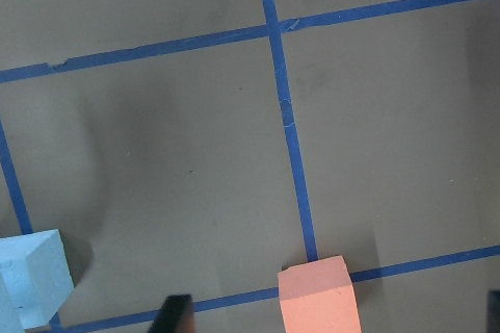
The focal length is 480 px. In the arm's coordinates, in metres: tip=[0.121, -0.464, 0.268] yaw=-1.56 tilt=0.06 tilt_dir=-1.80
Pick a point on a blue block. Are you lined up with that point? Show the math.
Blue block: pixel (30, 261)
Where the gripper would land: (298, 155)
Offset right in the picture ≈ -0.216 m
Offset up in the picture ≈ -0.070 m
Picture right, in the arm's axes = (cos(yaw), sin(yaw)) = (cos(-1.56), sin(-1.56)) = (0.011, -1.000)
Picture up, in the arm's axes = (-sin(yaw), cos(yaw)) = (1.000, 0.011)
Move = offset right * picture right + offset up * picture up = -0.216 * (0.011, -1.000) + (-0.070) * (1.000, 0.011) = (-0.072, 0.215) m
New position = tip + move = (0.121, -0.464) + (-0.072, 0.215) = (0.049, -0.249) m
Length of the move = sqrt((-0.072)^2 + 0.215^2) = 0.227 m
Lined up (within 0.02 m)? 0.227 >= 0.02, so no
